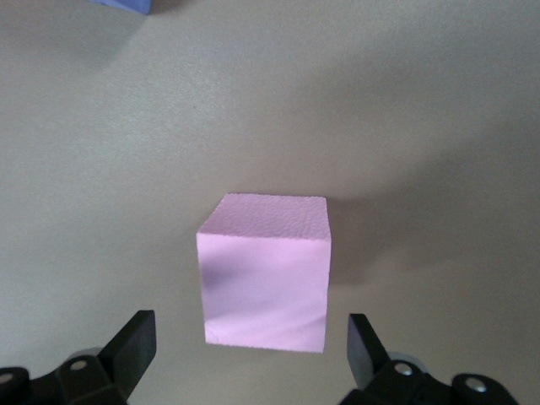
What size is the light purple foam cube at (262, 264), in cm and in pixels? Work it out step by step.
True span ≈ 8.2 cm
Opposite edges: (259, 347), (265, 195)
Span in pixels = √((265 - 259)² + (347 - 195)²) = 152 px
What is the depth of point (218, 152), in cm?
19.3
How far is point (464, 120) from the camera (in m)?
0.18
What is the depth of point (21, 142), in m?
0.20
